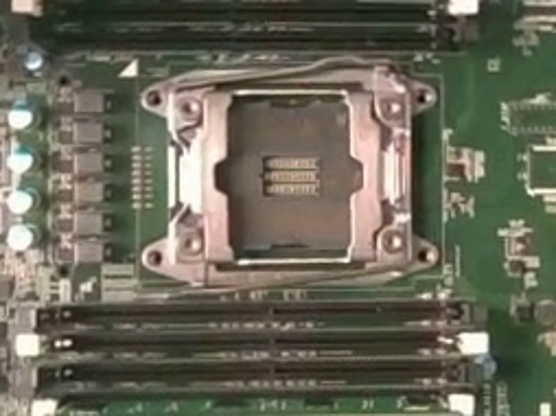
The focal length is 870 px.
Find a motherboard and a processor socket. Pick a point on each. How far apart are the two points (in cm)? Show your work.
Motherboard: at (233, 193), depth ≈ 30.5 cm
Processor socket: at (290, 156), depth ≈ 30.7 cm
Offset across the image ≈ 2.4 cm
Depth offset = 30.7 − 30.5 = 0.2 cm
Straight-line distance = √(offset across the image² + depth offset²) = √(2.4² + 0.2²) = 2.4 cm
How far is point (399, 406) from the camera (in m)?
0.288
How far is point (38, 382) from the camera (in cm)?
28.8
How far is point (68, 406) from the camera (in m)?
0.290
